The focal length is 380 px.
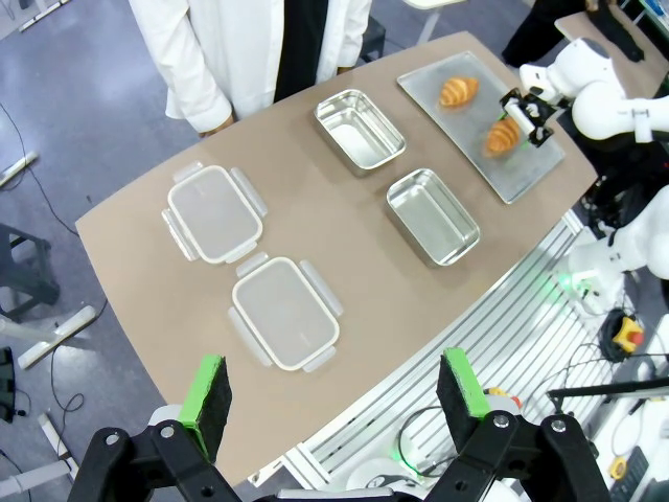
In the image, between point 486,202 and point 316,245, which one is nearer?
point 316,245

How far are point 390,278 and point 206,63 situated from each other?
0.571 metres

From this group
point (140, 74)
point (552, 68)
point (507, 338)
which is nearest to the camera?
point (552, 68)

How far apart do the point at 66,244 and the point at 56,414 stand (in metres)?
0.770

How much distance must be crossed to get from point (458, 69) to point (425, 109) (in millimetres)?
216

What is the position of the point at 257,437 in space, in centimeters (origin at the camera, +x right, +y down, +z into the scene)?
(-13.1, 31.1, 59.2)

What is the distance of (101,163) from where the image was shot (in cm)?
157.0

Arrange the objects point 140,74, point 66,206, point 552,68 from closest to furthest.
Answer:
point 552,68
point 66,206
point 140,74

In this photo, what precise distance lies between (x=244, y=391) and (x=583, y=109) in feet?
2.634

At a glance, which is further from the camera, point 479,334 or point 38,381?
point 38,381

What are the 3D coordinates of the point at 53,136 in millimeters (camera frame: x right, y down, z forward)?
(-1507, -646, 1569)

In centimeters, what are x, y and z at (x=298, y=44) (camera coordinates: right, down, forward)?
(-7.5, -44.5, 70.9)

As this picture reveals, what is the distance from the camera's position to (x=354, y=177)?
0.765 m

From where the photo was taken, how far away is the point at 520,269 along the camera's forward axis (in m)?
0.921

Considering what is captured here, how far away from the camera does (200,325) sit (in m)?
0.635

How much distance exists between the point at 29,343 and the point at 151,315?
125.8 cm

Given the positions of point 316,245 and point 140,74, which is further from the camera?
point 140,74

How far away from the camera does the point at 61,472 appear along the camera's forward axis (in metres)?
1.067

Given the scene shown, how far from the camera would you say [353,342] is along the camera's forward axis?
2.187ft

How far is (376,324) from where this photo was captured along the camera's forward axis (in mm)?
683

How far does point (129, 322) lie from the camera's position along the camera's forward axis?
0.615 metres

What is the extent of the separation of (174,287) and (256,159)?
0.302m

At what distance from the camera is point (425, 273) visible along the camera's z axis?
0.727m
